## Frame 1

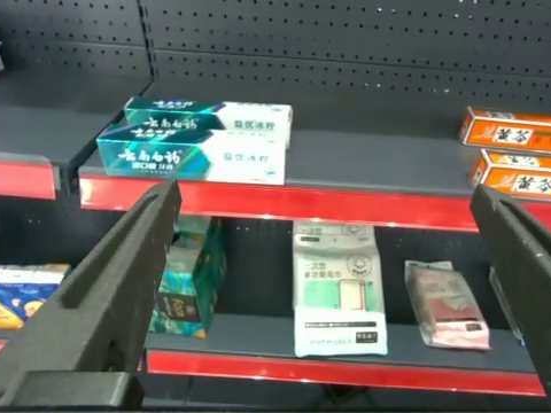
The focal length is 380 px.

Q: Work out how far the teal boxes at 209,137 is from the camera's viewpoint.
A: 425mm.
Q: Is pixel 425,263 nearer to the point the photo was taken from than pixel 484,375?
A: No.
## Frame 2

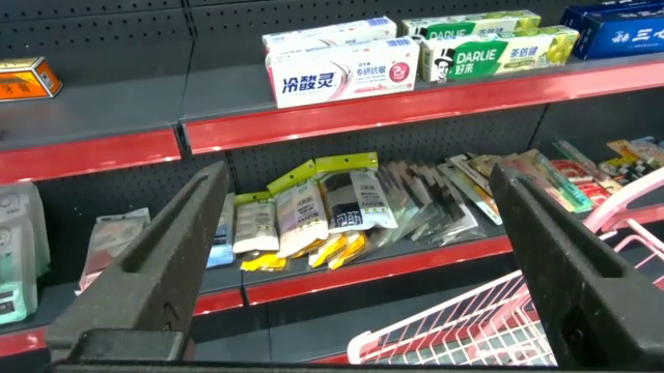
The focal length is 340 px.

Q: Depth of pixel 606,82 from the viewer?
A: 542mm.
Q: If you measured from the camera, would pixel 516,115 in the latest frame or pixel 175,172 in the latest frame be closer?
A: Pixel 175,172 in the latest frame.
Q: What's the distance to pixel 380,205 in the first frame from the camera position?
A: 435mm.
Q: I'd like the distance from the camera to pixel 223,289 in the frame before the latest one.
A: 799mm.
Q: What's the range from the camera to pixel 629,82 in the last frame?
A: 553mm.
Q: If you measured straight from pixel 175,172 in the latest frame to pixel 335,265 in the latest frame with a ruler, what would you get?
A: 448mm.
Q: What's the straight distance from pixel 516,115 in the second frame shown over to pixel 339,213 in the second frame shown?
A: 611mm.
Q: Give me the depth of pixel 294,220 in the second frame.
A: 782mm.
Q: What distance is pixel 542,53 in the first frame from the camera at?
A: 602mm.
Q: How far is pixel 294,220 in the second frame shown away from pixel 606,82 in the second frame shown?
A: 628mm.
